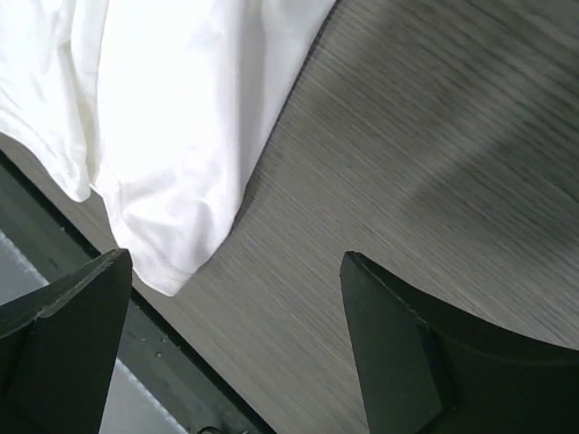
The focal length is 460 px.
jaw tips to the white t-shirt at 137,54 forward along the gripper's pointing direction: 9.6 centimetres
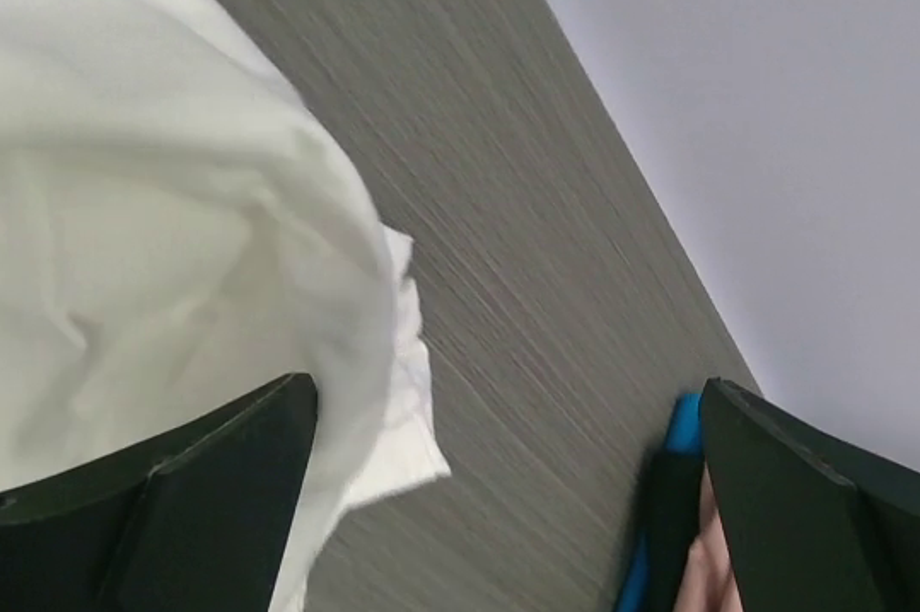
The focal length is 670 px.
jaw tips to the white cloth at 178,248 forward along the gripper's pointing direction: 6.3 centimetres
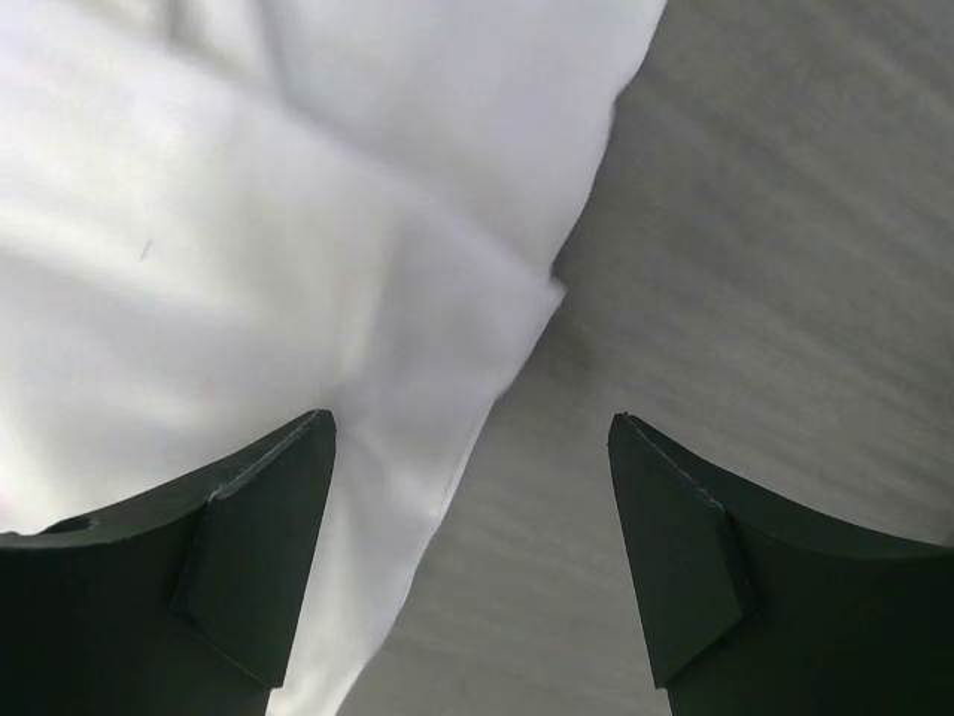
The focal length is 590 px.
jaw tips to the white cloth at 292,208 forward along the gripper's pointing direction: 2.9 centimetres
